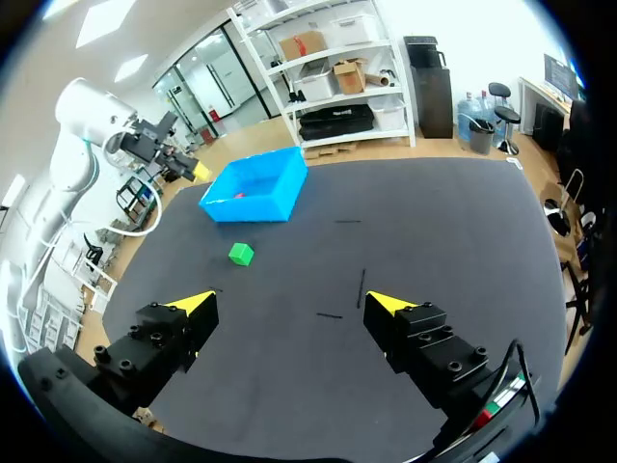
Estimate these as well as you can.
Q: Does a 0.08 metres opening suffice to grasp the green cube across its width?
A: yes
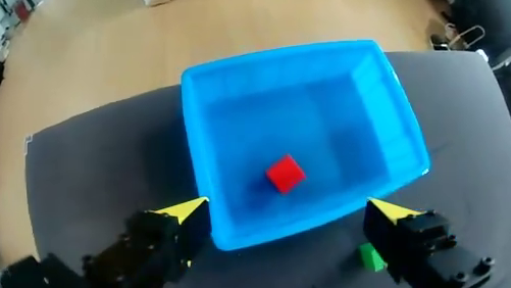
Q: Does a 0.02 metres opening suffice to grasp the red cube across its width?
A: no
